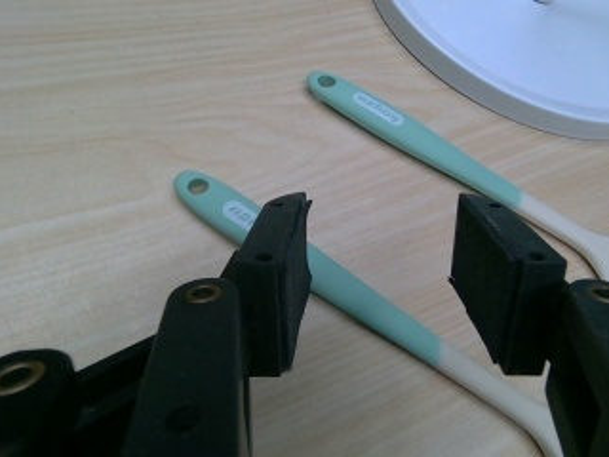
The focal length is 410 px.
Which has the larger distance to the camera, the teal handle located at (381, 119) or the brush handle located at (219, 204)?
teal handle
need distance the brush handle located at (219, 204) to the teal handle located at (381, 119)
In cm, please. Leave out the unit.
7.8
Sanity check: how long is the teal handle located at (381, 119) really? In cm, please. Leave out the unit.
10.6
